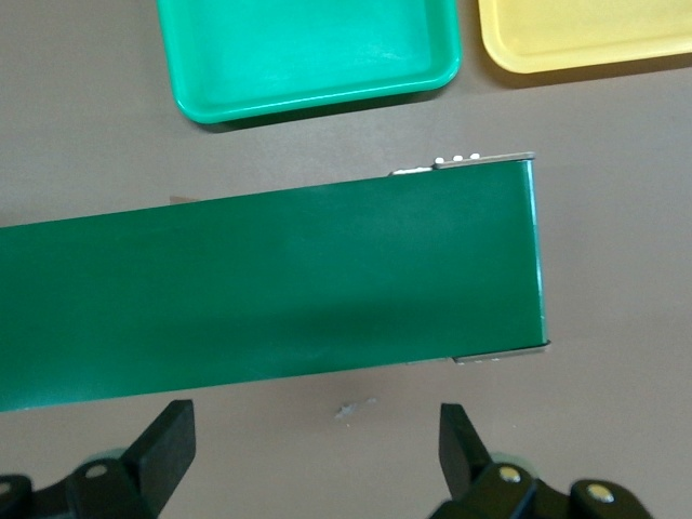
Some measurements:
- Depth to point 662,125, please.
- approx. 38.6 cm
- Estimate depth: point 373,497.
- approx. 42.5 cm
- Find the depth of point 39,158.
- approx. 39.3 cm
- Please report how much more distance separates the camera from point 528,123 than from point 450,465.
- approx. 25.4 cm
